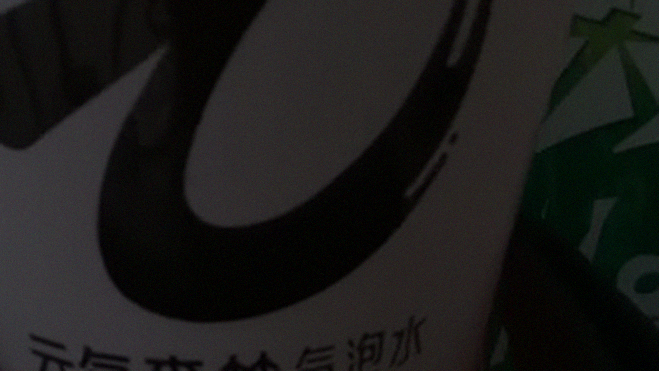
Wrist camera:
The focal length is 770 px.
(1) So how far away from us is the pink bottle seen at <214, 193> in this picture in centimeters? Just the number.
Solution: 5.8
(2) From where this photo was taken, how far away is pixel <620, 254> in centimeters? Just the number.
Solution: 12.5
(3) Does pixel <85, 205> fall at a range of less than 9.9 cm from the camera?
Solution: Yes
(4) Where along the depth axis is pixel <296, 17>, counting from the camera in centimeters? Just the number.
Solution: 5.3
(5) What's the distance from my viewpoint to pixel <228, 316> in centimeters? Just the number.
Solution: 6.4
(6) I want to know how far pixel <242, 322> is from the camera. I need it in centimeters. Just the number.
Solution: 6.4
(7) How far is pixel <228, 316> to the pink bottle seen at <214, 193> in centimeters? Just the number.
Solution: 1.2
